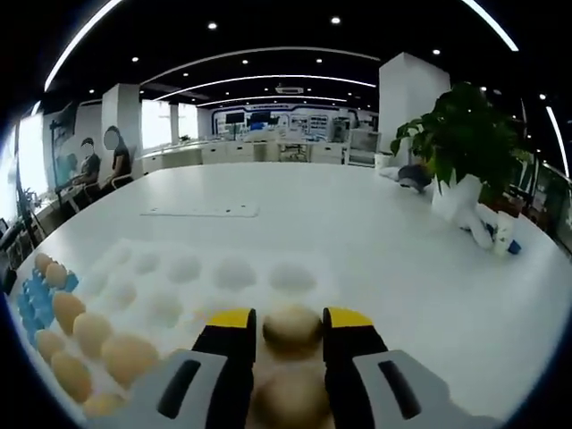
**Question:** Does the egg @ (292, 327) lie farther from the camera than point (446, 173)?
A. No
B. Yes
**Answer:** A

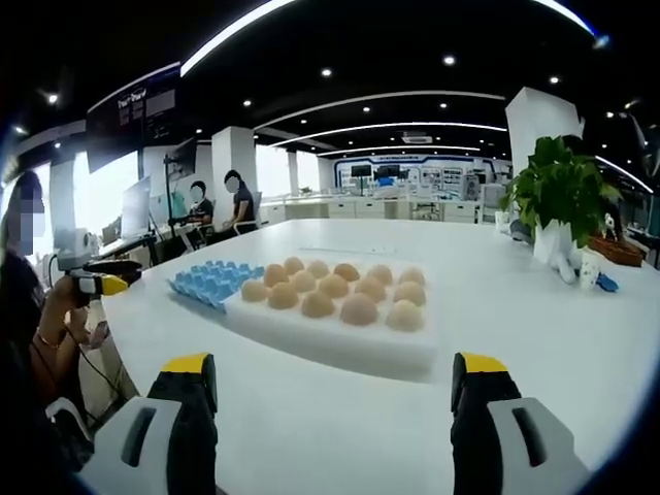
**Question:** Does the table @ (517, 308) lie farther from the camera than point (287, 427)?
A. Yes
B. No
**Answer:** A

